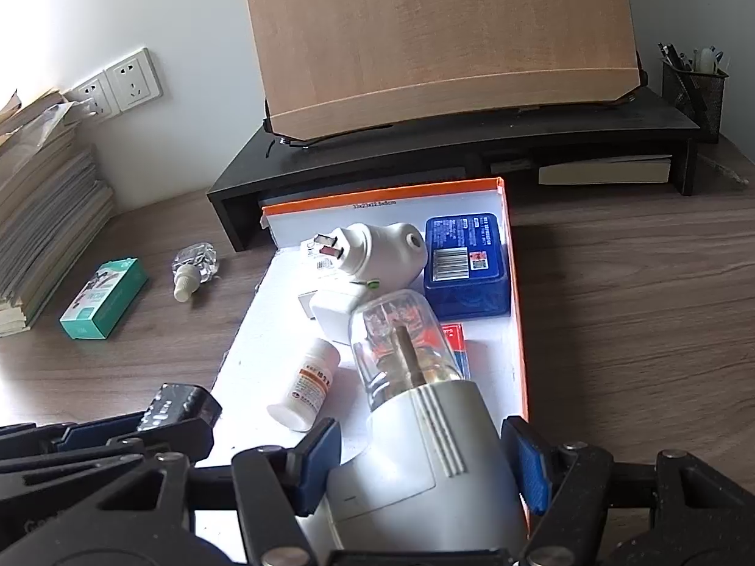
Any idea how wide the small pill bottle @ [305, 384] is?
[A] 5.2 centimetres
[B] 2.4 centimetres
B

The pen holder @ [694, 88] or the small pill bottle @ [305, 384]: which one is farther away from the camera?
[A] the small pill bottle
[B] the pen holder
B

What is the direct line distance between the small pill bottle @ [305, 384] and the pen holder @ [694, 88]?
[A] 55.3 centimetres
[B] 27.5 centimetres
A

